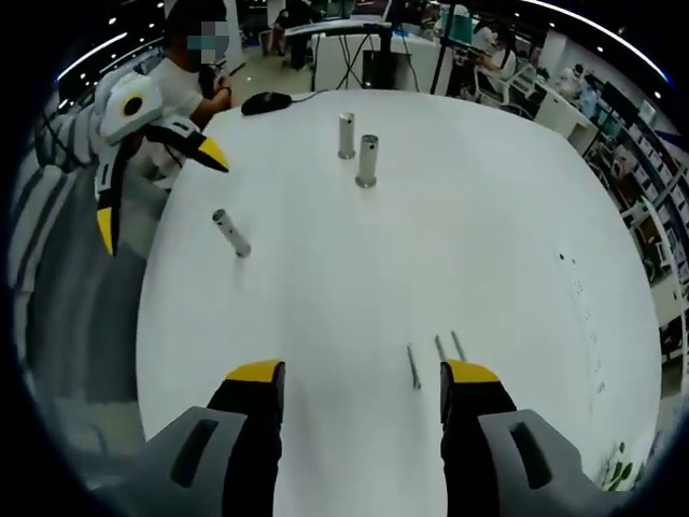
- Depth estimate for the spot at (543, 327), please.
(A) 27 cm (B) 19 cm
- B
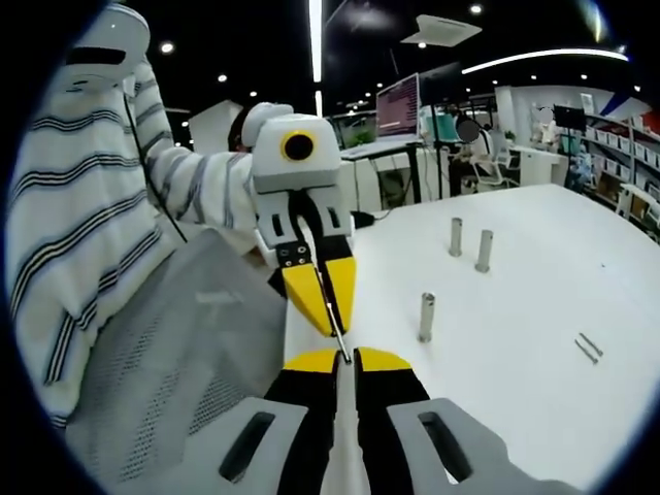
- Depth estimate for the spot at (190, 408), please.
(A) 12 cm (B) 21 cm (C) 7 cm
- A
